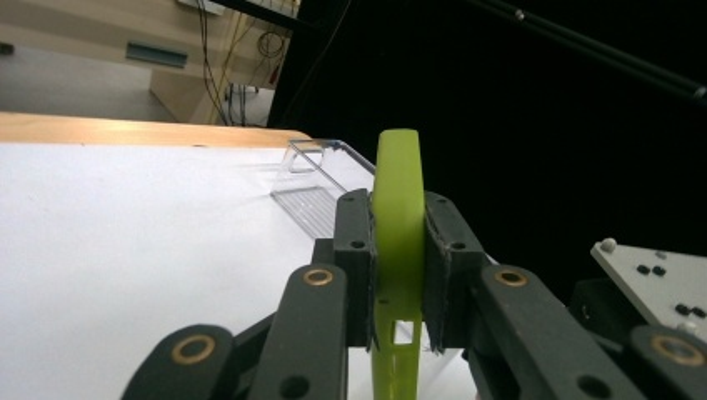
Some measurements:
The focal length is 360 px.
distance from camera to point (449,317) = 81 millimeters
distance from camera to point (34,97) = 1463 millimeters
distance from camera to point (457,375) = 312 millimeters
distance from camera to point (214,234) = 337 millimeters
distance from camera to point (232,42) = 1511 millimeters
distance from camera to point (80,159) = 342 millimeters
